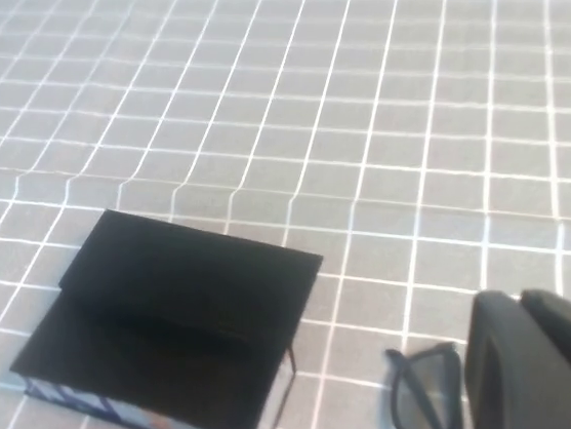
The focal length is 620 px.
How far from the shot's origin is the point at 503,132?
1.732 feet

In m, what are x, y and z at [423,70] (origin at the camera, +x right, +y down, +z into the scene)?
(0.130, -0.136, 0.592)

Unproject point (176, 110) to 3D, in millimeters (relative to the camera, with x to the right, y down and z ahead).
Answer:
(-104, -100, 599)

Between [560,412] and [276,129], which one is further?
[276,129]

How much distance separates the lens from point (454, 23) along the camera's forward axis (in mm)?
632

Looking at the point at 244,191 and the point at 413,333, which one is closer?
the point at 413,333

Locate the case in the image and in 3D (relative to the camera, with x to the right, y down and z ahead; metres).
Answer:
(172, 316), at (-0.073, 0.066, 0.402)

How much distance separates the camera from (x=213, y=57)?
0.65m

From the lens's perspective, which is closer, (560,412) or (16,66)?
(560,412)

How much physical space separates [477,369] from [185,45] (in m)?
0.61

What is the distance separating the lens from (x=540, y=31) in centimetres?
60.8

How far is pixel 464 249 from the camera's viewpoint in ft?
1.50

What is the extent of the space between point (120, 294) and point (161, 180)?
0.15 meters

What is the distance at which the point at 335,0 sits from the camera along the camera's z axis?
685 mm

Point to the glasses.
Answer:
[422,398]

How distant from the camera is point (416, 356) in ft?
1.34

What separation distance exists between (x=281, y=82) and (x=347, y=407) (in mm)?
333

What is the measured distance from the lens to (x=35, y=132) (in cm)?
60.2

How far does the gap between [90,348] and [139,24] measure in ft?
1.41
